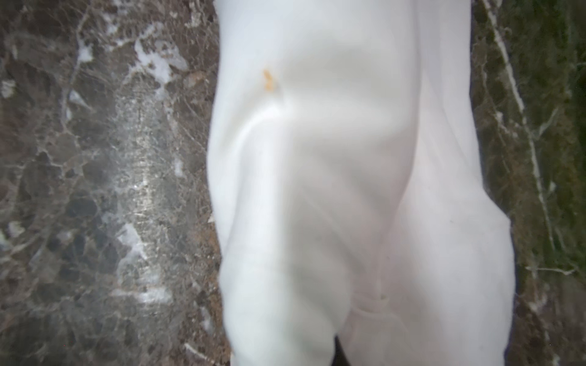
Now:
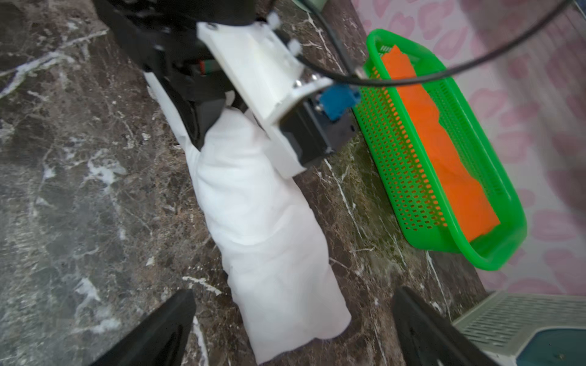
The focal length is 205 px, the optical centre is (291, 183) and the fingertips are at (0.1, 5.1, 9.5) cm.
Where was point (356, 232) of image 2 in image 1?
[545, 236]
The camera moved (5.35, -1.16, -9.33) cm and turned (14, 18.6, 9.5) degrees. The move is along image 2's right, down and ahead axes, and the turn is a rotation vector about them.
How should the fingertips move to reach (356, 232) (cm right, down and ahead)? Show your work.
Same point in image 1: (545, 236)
Lens distortion: small
Without the rotation = (545, 236) rotated by (-14, -18.6, -9.5) degrees = (438, 241)
Disparity in x = 438 - 356 = 82 px
Pixels from centre = 438 - 291 = 147 px
Depth = (focal length × move right - pixels from centre × move ahead) / disparity = (205 × 5.35 - 147 × (-9.33)) / 82 = (1096.75 - (-1371.51)) / 82 = 2468.26 / 82 = 30.1 cm
Right of the camera ≈ 9.5 cm
Down from the camera ≈ 6.7 cm
From the fingertips = (right, down, depth) - fingertips = (9.5, 6.7, 30.1) - (0.1, 5.1, 9.5) = (9.4, 1.6, 20.6) cm
If I closed now, would that point be between the fingertips? no
